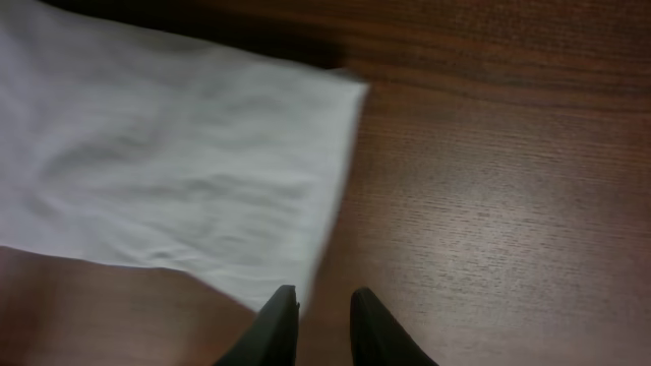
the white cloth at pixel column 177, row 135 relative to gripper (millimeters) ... 91 left, 13 up, 125 forward
